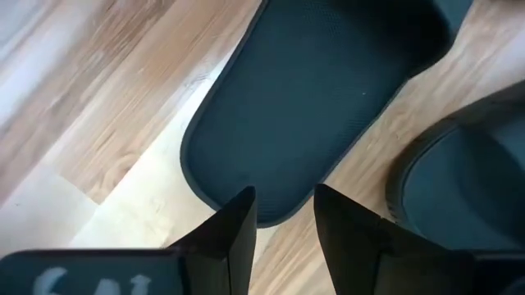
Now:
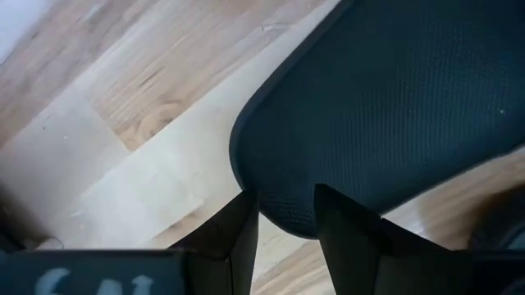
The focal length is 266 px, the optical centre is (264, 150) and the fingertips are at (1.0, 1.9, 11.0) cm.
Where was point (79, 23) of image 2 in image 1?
[44, 112]
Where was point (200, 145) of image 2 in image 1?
[157, 182]
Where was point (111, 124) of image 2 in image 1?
[79, 185]
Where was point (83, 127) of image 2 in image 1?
[53, 194]
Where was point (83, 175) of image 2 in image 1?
[57, 237]
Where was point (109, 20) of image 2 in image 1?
[68, 105]
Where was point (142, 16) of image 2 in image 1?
[94, 96]
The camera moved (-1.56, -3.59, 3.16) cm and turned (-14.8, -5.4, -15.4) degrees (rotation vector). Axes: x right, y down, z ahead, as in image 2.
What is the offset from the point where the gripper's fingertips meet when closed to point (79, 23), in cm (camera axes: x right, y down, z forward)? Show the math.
Match in image 1: (44, 112)
Lens distortion: small
With the camera's turn undone = (44, 112) rotated by (14.8, 5.4, 15.4) degrees = (91, -14)
Shift in y = -14 − 23 = -37 px
Pixels from centre = -14 − 150 = -164 px
Depth = (focal length × move down − pixels from centre × move ahead) ÷ shift = (266 × (-3.59) − (-164) × 3.16) ÷ (-37) = (-954.94 − (-518.24)) ÷ (-37) = -436.7 ÷ (-37) = 11.8 cm
Right of the camera = (x − centre x) × depth ÷ focal length = (79 − 264) × 11.8 ÷ 266 = -8.2 cm
Down from the camera = (y − centre y) × depth ÷ focal length = (23 − 150) × 11.8 ÷ 266 = -5.6 cm
From the fingertips = (right, down, depth) − fingertips = (-8.2, -5.6, 11.8) − (1.0, 1.9, 11.0) = (-9.2, -7.5, 0.8) cm
Would the fingertips close on that exact spot? no
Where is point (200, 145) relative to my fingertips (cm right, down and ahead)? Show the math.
Match in image 1: (157, 182)
Lens distortion: small
With the camera's turn undone = (157, 182) rotated by (14.8, 5.4, 15.4) degrees = (188, 88)
Shift in y = 88 − 145 = -57 px
Pixels from centre = 88 − 150 = -62 px
Depth = (focal length × move down − pixels from centre × move ahead) ÷ shift = (266 × (-3.59) − (-62) × 3.16) ÷ (-57) = (-954.94 − (-195.92)) ÷ (-57) = -759.02 ÷ (-57) = 13.3 cm
Right of the camera = (x − centre x) × depth ÷ focal length = (200 − 264) × 13.3 ÷ 266 = -3.2 cm
Down from the camera = (y − centre y) × depth ÷ focal length = (145 − 150) × 13.3 ÷ 266 = -0.2 cm
From the fingertips = (right, down, depth) − fingertips = (-3.2, -0.2, 13.3) − (1.0, 1.9, 11.0) = (-4.2, -2.1, 2.3) cm
Would the fingertips close on that exact spot? no
